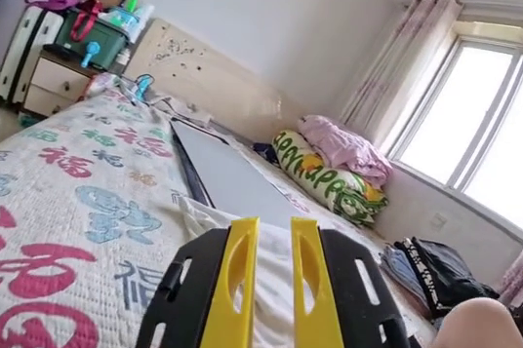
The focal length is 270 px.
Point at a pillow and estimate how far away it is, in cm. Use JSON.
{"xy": [341, 193], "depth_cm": 218.9}
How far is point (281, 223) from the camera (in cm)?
103.1
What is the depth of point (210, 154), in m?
1.485
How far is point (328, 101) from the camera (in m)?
3.300
